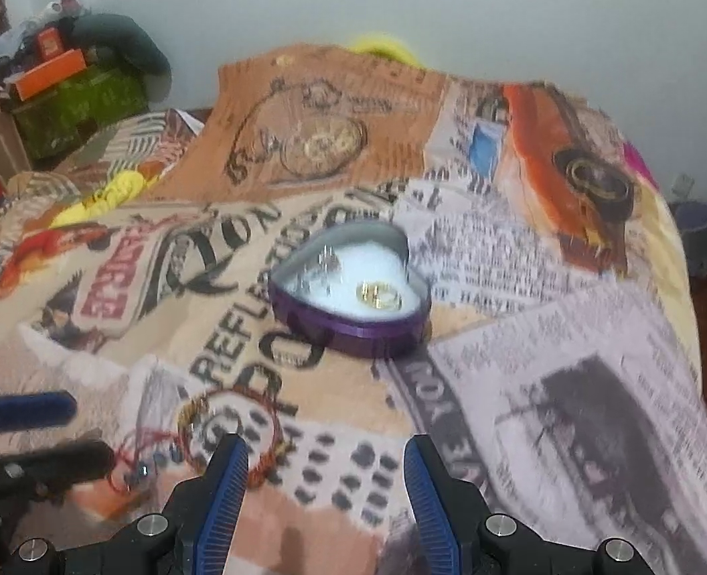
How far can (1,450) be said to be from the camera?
0.182 m

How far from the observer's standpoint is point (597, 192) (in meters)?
0.533

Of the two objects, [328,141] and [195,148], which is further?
[195,148]

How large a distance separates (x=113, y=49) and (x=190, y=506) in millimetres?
1730

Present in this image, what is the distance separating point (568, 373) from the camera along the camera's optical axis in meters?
0.225

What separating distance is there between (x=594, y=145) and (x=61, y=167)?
1.293 meters

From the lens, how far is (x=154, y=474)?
171 mm

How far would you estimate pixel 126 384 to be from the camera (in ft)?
0.681

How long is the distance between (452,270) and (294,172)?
334 mm

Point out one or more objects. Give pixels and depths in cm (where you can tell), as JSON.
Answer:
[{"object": "bracelet", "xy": [227, 431]}, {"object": "tin", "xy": [351, 304], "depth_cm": 25.0}, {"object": "bedspread", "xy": [569, 371], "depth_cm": 22.6}]

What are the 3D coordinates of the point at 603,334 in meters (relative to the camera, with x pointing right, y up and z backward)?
(0.174, -0.026, -0.249)

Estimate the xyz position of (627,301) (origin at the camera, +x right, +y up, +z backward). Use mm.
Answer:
(214, -3, -273)

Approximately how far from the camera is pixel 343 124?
58.9cm

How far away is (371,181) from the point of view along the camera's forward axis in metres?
0.503

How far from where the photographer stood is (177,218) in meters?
0.468

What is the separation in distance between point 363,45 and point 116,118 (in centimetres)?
99.5

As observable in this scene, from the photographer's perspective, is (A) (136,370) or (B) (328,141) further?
(B) (328,141)

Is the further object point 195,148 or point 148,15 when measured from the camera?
point 148,15
